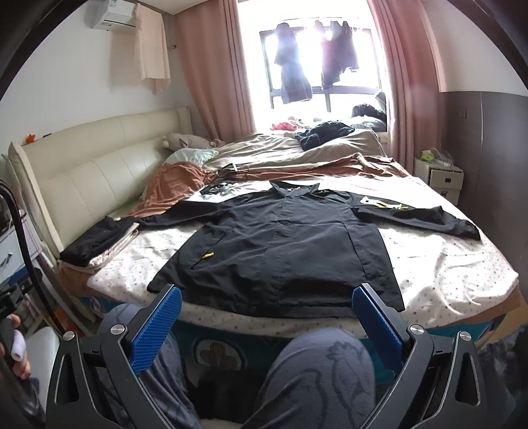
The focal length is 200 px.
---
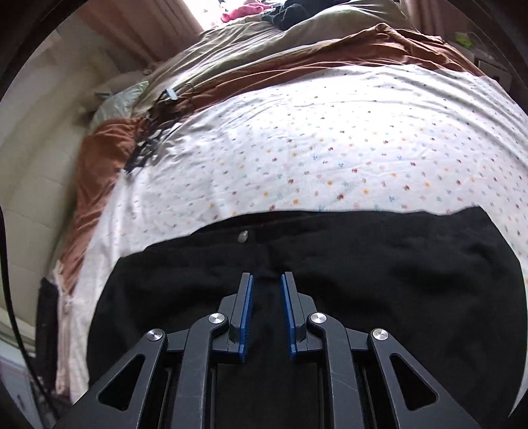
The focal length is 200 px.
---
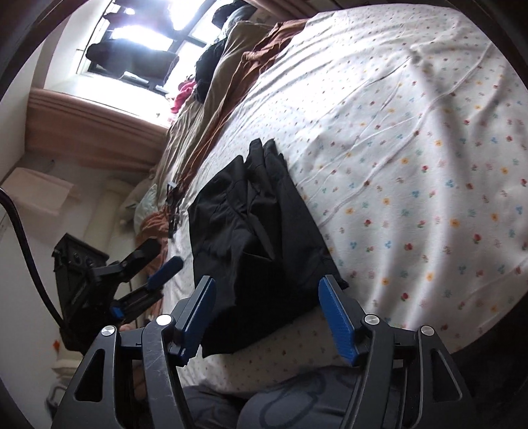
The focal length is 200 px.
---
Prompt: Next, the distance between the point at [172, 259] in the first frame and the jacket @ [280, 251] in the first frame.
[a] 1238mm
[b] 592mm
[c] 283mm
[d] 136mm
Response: [c] 283mm

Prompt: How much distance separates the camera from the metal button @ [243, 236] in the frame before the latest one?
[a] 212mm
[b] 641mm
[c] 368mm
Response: [a] 212mm

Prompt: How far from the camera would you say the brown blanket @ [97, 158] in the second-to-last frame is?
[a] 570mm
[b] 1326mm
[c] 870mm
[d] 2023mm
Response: [a] 570mm

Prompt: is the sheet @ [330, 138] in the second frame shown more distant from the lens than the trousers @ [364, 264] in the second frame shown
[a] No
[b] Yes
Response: [b] Yes

